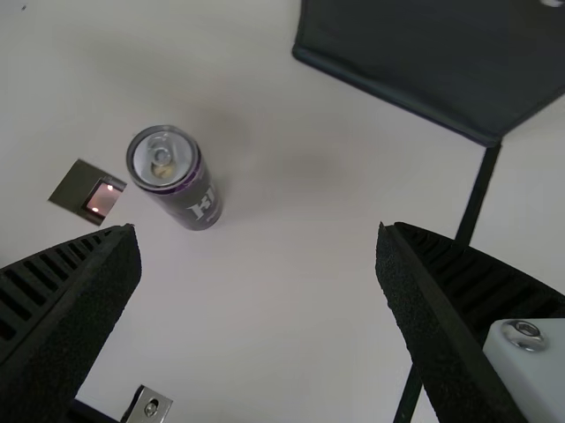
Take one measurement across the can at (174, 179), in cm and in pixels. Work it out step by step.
Real span ≈ 5.1 cm
Edge pixels: (156, 200), (200, 151)
Span in the image = √((200 - 156)² + (200 - 151)²) = 66 px
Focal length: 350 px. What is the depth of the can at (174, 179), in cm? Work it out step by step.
Depth = focal length · real span / span in the image = 350 · 5.1 / 66 = 27.0 cm
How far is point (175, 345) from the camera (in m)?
0.37
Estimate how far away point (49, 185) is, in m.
0.41
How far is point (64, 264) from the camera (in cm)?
8.8
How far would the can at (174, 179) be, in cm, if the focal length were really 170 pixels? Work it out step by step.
Depth = focal length · real span / span in the image = 170 · 5.1 / 66 = 13.1 cm
